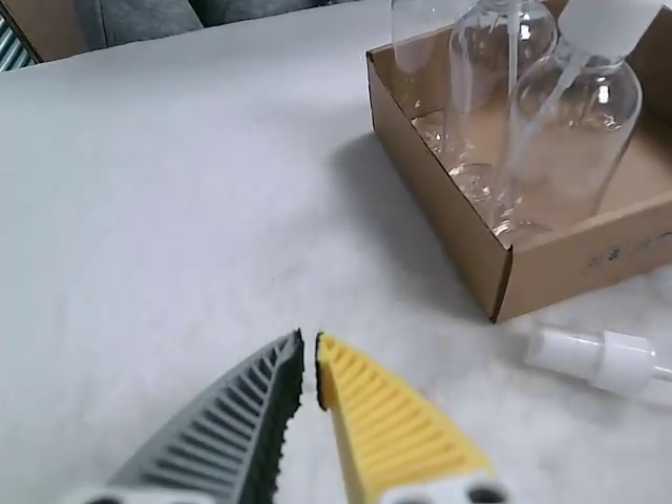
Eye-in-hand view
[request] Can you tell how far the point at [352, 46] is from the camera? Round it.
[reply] Depth: 14 in.
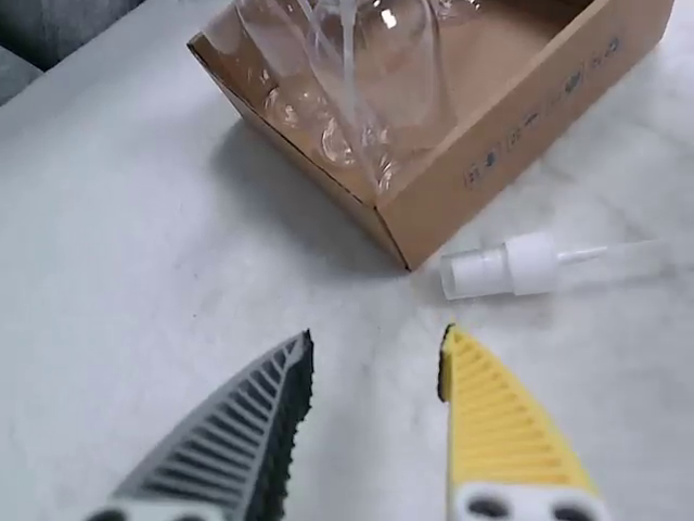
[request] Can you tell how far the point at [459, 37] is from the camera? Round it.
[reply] Depth: 10 in.
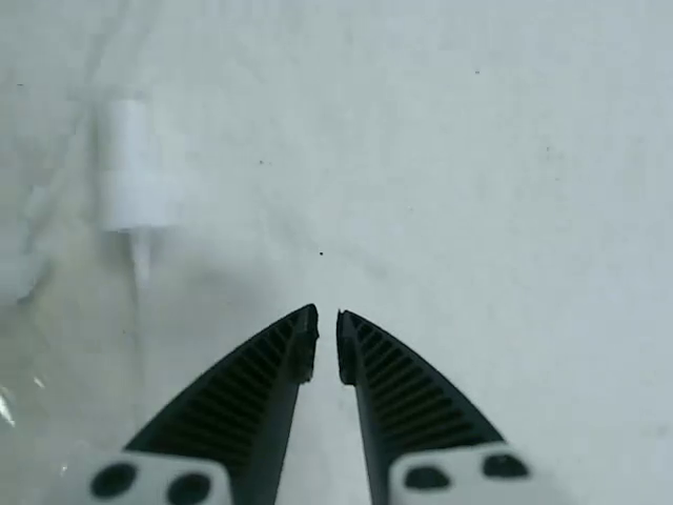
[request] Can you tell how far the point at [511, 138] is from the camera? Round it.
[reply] Depth: 7 in.
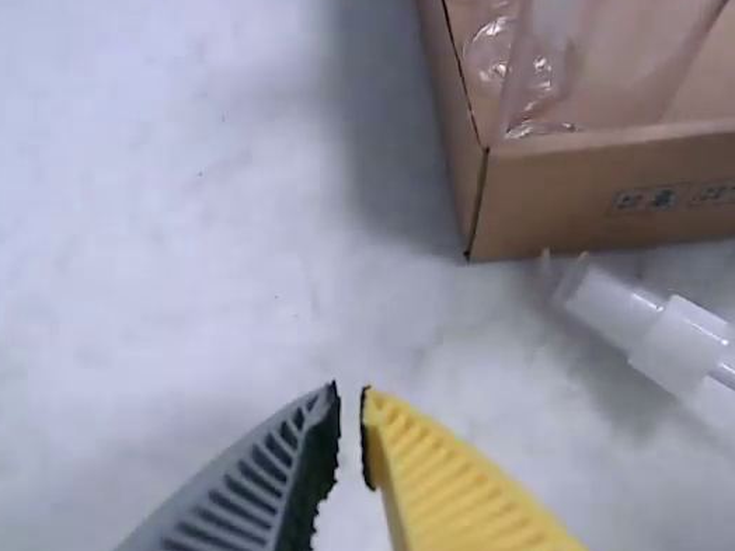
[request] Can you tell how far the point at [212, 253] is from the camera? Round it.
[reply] Depth: 7 in.
